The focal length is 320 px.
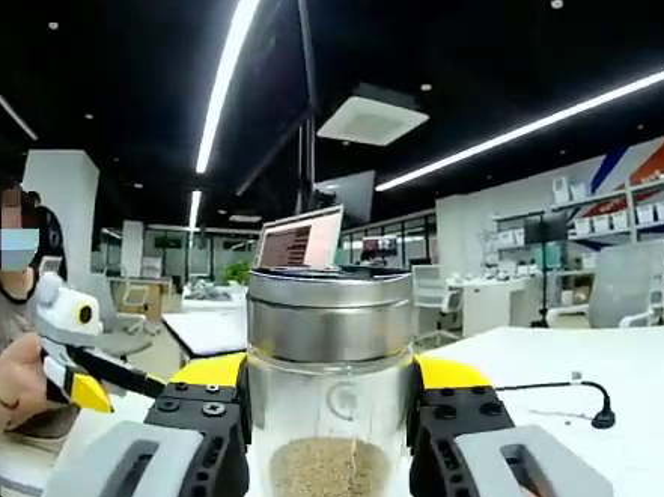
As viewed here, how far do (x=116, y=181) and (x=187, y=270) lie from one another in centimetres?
206.3

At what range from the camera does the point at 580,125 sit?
120.88 inches

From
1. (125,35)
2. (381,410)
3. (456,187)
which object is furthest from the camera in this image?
(456,187)

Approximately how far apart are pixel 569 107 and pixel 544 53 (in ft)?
3.22

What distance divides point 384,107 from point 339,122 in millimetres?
554

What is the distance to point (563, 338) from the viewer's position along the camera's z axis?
0.72 meters

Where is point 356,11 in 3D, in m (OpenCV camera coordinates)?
(0.164, -1.584, 1.709)

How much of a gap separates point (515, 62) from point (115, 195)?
19.535ft

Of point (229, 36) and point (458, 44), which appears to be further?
point (458, 44)

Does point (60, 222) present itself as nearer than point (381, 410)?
No

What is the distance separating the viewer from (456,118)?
10.441 feet

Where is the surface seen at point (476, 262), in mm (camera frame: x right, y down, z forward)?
(2403, 281, 4947)

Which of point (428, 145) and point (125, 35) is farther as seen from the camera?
point (428, 145)

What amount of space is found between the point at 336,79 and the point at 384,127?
937mm

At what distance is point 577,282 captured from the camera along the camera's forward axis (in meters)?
3.90

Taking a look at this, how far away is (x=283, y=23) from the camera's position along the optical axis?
0.55 meters

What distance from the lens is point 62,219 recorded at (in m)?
3.24

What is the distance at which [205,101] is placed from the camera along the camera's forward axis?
284.3cm

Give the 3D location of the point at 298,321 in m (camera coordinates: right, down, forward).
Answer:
(-0.009, 0.020, 0.084)

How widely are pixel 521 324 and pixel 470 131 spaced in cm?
243.5

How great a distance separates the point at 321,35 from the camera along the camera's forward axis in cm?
197.4

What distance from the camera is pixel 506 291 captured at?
3.09 metres

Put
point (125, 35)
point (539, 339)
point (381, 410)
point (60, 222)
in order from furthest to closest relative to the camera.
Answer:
point (60, 222) → point (125, 35) → point (539, 339) → point (381, 410)
